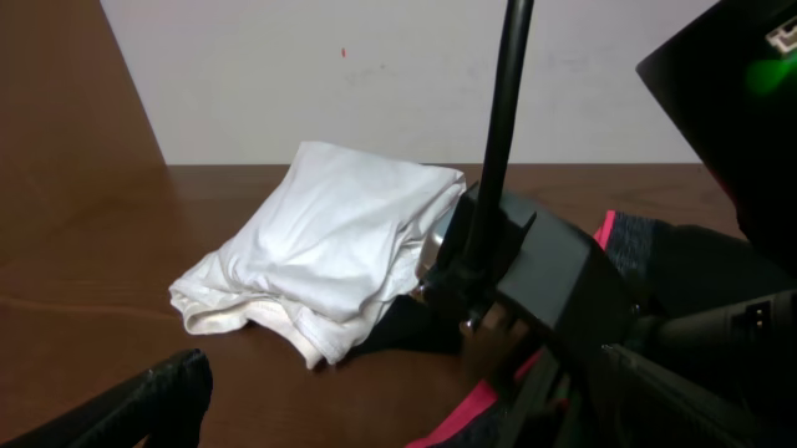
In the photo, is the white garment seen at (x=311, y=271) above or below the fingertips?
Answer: above
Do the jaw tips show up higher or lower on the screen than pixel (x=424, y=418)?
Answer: higher
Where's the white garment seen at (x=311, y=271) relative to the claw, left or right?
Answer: left
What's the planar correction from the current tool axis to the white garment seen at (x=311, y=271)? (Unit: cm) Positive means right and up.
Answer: [-6.5, -8.8]
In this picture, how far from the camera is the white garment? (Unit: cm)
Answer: 29.4
